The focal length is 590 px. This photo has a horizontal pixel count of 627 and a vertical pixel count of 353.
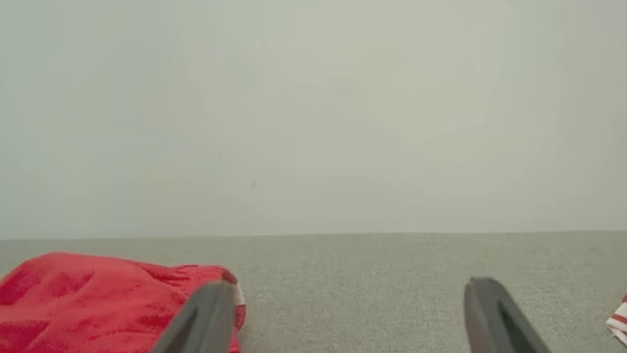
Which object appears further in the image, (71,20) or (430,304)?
(71,20)

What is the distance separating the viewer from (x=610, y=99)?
0.612 meters

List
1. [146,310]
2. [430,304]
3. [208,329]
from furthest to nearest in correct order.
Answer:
1. [430,304]
2. [146,310]
3. [208,329]

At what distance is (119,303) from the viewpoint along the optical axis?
24.9 cm

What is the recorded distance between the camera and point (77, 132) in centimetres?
68.9

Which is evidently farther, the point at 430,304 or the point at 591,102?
the point at 591,102

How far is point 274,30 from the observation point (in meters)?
0.637

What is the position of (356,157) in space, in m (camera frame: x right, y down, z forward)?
(0.049, -0.020, 0.660)

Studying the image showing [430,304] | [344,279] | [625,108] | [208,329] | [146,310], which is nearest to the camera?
[208,329]

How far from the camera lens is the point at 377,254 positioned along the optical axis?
46.1 centimetres

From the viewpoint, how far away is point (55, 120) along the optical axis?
2.257ft

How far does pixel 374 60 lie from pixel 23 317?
18.14 inches

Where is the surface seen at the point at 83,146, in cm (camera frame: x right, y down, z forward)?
(-25.4, -3.0, 69.3)

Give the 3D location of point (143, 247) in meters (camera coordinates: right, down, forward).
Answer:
(-0.145, 0.062, 0.514)

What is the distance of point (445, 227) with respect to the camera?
2.199 ft

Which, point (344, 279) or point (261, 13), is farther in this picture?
point (261, 13)

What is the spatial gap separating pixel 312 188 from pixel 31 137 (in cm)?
31.7

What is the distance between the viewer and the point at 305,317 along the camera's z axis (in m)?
0.365

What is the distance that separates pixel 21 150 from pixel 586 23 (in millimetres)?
623

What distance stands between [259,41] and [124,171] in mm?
214

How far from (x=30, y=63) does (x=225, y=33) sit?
212 millimetres

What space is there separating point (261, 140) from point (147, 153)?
0.130 metres

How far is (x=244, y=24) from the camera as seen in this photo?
2.097 feet
